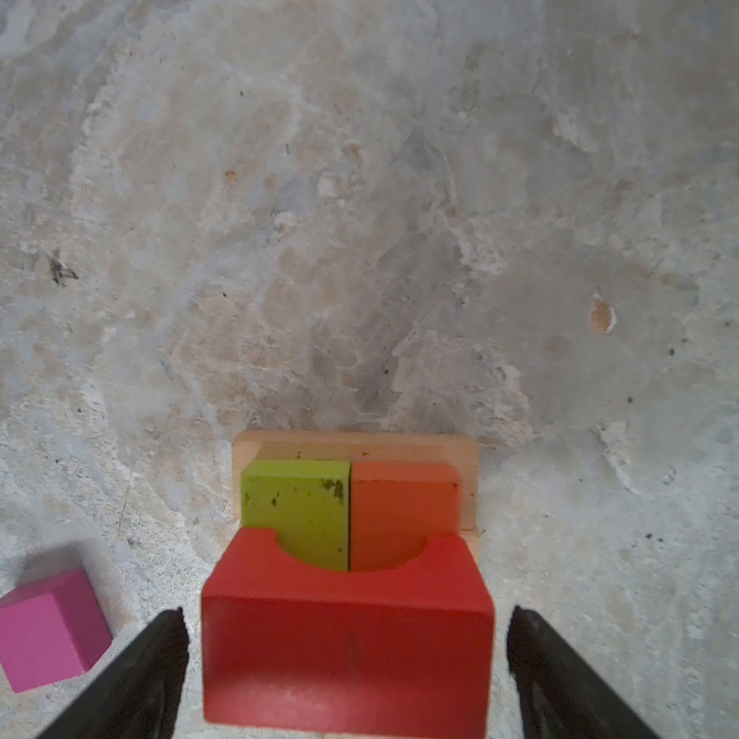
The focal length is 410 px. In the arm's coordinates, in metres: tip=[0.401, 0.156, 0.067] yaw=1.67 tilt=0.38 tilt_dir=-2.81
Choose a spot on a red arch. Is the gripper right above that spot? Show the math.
Red arch: at (345, 639)
Going straight down, the gripper lands at: (340, 636)
Gap right in the image ≈ 0.002 m
Gap up in the image ≈ 0.006 m
Image right, in the arm's axes = (cos(yaw), sin(yaw)) = (cos(1.67), sin(1.67)) = (-0.099, 0.995)
Image up, in the arm's axes = (-sin(yaw), cos(yaw)) = (-0.995, -0.099)
Move = gap right · image right + gap up · image up = 0.002 · (-0.099, 0.995) + 0.006 · (-0.995, -0.099) = (-0.006, 0.001) m
Target = tip + move = (0.401, 0.156) + (-0.006, 0.001) = (0.395, 0.157) m
Distance to move = √((-0.006)² + 0.001²) = 0.006 m
Lined up (within 0.02 m)? 0.006 < 0.02, so yes
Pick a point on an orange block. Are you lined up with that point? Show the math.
Orange block: at (405, 512)
Going straight down, the gripper lands at: (340, 636)
Gap right in the image ≈ 0.015 m
Gap up in the image ≈ 0.021 m
Image right, in the arm's axes = (cos(yaw), sin(yaw)) = (cos(1.67), sin(1.67)) = (-0.099, 0.995)
Image up, in the arm's axes = (-sin(yaw), cos(yaw)) = (-0.995, -0.099)
Move = gap right · image right + gap up · image up = 0.015 · (-0.099, 0.995) + 0.021 · (-0.995, -0.099) = (-0.022, 0.013) m
Target = tip + move = (0.401, 0.156) + (-0.022, 0.013) = (0.379, 0.169) m
Distance to move = √((-0.022)² + 0.013²) = 0.026 m
Lined up (within 0.02 m)? 0.026 ≥ 0.02, so no
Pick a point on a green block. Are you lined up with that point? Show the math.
Green block: at (296, 512)
Going straight down, the gripper lands at: (340, 636)
Gap right in the image ≈ -0.014 m
Gap up in the image ≈ 0.019 m
Image right, in the arm's axes = (cos(yaw), sin(yaw)) = (cos(1.67), sin(1.67)) = (-0.099, 0.995)
Image up, in the arm's axes = (-sin(yaw), cos(yaw)) = (-0.995, -0.099)
Move = gap right · image right + gap up · image up = -0.014 · (-0.099, 0.995) + 0.019 · (-0.995, -0.099) = (-0.018, -0.016) m
Target = tip + move = (0.401, 0.156) + (-0.018, -0.016) = (0.383, 0.140) m
Distance to move = √((-0.018)² + (-0.016)²) = 0.024 m
Lined up (within 0.02 m)? 0.024 ≥ 0.02, so no
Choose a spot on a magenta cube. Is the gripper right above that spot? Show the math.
Magenta cube: at (47, 630)
Going straight down, the gripper lands at: (340, 636)
Gap right in the image ≈ -0.104 m
Gap up in the image ≈ -0.027 m
Image right, in the arm's axes = (cos(yaw), sin(yaw)) = (cos(1.67), sin(1.67)) = (-0.099, 0.995)
Image up, in the arm's axes = (-sin(yaw), cos(yaw)) = (-0.995, -0.099)
Move = gap right · image right + gap up · image up = -0.104 · (-0.099, 0.995) + (-0.027) · (-0.995, -0.099) = (0.037, -0.101) m
Target = tip + move = (0.401, 0.156) + (0.037, -0.101) = (0.438, 0.055) m
Distance to move = √(0.037² + (-0.101)²) = 0.108 m
Lined up (within 0.02 m)? 0.108 ≥ 0.02, so no
